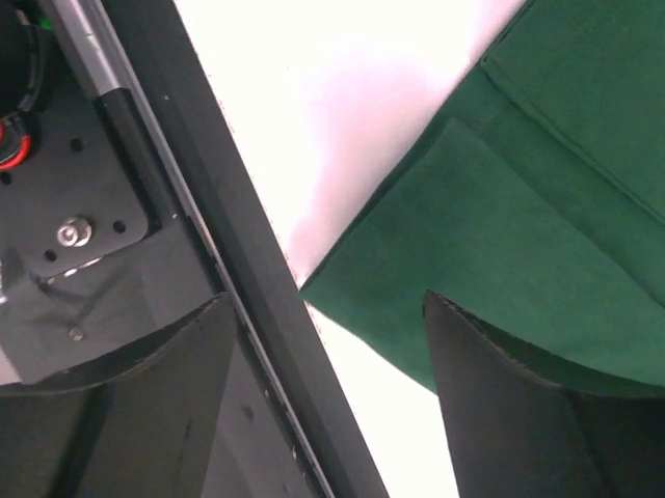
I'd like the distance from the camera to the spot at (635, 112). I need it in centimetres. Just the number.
16.5

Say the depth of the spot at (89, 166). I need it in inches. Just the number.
7.1

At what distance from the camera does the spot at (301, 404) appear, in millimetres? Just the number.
221

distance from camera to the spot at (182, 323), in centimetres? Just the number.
11.3

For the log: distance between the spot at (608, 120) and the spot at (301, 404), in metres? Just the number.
0.198

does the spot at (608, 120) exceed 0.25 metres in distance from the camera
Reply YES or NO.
NO

